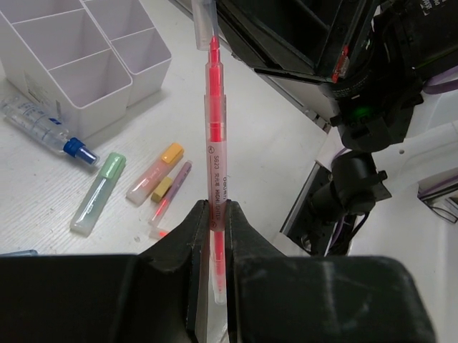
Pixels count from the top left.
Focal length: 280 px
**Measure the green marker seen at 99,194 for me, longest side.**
11.6 cm

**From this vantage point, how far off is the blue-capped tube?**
34.7 cm

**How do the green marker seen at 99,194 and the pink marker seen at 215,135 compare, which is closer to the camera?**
the pink marker

